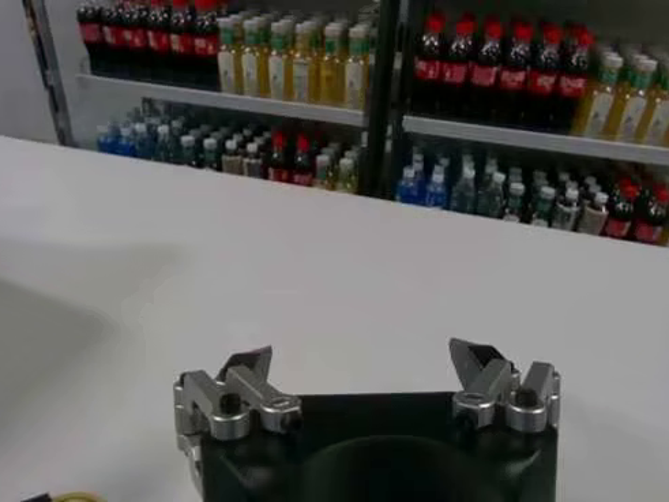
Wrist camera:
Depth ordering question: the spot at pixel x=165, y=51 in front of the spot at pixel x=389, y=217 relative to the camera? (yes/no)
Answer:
No
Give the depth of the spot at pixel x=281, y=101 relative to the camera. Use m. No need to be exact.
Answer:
1.3 m
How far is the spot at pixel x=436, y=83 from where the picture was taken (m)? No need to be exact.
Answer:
1.2 m
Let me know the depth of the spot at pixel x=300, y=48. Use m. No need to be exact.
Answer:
1.2 m
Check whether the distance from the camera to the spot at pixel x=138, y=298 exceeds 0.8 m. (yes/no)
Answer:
No
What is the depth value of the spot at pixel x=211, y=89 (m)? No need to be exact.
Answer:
1.3 m
